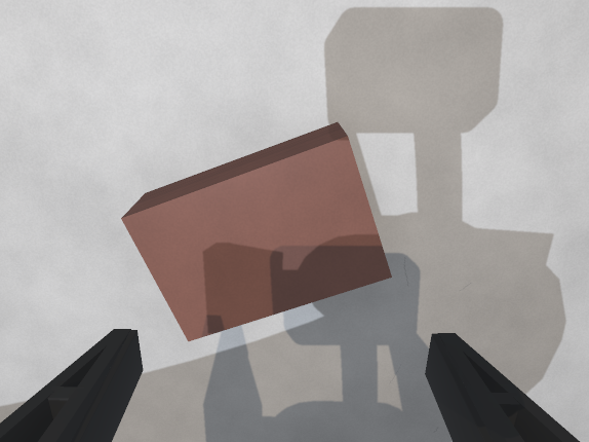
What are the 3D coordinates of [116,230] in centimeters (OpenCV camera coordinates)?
(-7.6, 0.4, 18.6)

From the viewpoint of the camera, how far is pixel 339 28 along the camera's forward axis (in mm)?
160

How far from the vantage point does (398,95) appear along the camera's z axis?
169 mm

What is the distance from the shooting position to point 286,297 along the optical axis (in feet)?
0.546

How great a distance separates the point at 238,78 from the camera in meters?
0.165

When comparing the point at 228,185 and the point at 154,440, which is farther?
the point at 154,440

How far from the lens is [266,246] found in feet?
0.519

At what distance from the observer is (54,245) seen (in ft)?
0.616

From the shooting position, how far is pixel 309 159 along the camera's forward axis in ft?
0.483

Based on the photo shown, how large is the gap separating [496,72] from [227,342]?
0.161 metres

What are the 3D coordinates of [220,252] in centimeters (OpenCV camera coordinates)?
(-2.7, 1.1, 15.9)

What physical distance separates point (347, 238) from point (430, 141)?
5.4 cm

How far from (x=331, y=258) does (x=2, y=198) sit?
0.138 metres

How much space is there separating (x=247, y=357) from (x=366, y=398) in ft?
0.212

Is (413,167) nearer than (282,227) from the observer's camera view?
No

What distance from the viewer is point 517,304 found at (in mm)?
204
